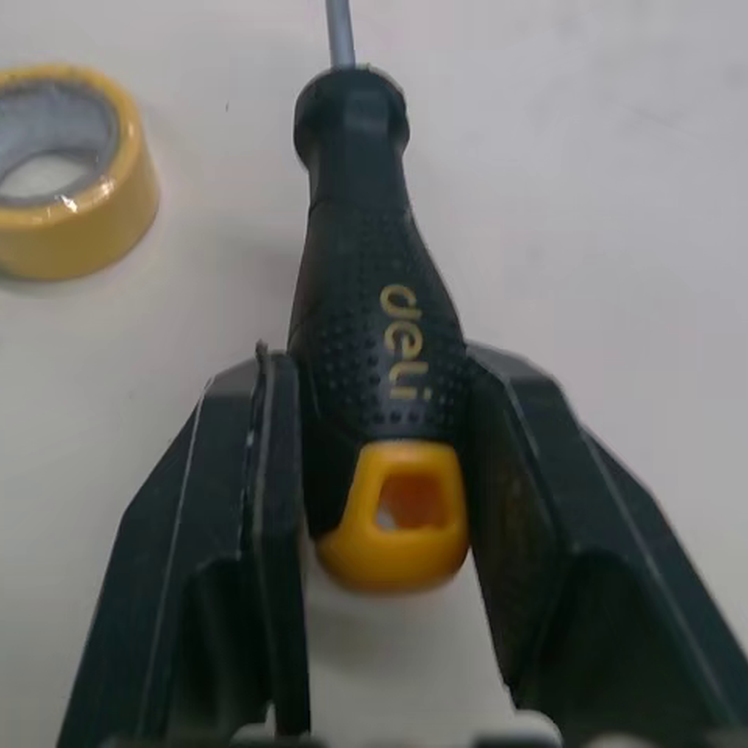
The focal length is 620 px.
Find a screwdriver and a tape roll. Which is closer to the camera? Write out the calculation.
Screwdriver: pixel (374, 346), depth ~ 7.8 cm
Tape roll: pixel (11, 117), depth ~ 14.0 cm
Compare the depths: 7.8 < 14.0
Answer: screwdriver
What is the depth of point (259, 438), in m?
0.069
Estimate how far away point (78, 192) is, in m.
0.125
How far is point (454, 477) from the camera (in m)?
0.074
